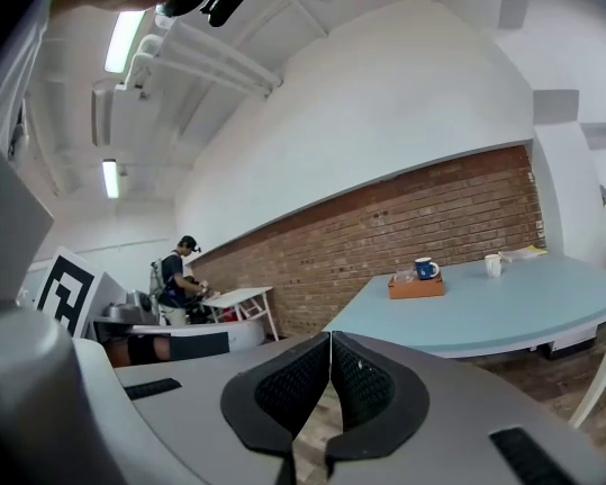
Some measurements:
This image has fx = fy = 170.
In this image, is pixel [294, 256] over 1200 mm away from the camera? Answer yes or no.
Yes
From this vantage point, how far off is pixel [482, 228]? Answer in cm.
69.2
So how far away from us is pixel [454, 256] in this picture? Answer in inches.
32.2
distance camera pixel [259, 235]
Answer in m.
1.951
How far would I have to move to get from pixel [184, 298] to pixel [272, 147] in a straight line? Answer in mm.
1851
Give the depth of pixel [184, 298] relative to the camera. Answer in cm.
173.3
